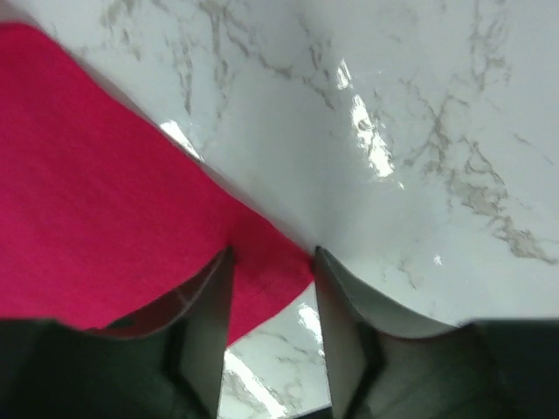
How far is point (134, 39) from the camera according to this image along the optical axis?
0.382 ft

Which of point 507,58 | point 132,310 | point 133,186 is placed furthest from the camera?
point 132,310

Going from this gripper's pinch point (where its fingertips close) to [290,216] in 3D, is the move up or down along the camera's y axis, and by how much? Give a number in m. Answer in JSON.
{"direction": "up", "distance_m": 0.018}

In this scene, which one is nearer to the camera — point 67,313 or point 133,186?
point 133,186

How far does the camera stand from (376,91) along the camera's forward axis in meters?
0.120

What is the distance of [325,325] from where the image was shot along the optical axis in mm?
113

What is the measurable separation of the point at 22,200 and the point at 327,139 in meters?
0.128

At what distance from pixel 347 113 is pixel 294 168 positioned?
0.028 meters

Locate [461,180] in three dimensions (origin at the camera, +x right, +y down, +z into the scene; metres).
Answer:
(0.072, -0.012, 0.133)

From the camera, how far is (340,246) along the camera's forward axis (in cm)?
14.9

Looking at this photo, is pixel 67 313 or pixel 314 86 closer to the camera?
pixel 314 86

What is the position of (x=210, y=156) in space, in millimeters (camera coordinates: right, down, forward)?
(-26, -21, 134)

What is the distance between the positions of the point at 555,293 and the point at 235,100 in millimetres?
166

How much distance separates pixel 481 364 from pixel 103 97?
0.137 metres

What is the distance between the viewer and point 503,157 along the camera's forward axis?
12.9 cm

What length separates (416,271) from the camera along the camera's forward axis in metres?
0.153

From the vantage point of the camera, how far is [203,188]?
0.139 meters

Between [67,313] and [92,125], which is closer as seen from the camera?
[92,125]

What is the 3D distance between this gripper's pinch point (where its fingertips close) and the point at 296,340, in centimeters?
5.4

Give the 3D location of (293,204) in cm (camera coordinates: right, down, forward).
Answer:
(0.7, -0.2, 14.1)

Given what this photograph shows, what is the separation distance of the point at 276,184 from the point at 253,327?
7.6 centimetres

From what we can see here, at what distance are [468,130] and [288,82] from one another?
69 mm

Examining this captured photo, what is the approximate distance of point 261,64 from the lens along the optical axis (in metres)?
0.118

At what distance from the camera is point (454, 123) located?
0.124 meters

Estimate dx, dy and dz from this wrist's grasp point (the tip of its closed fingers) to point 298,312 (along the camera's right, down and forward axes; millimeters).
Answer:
(12, 29, 17)

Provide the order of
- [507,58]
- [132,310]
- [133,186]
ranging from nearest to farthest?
[507,58] < [133,186] < [132,310]

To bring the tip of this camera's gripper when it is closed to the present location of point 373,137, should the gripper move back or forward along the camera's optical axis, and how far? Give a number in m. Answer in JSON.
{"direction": "back", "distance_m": 0.021}
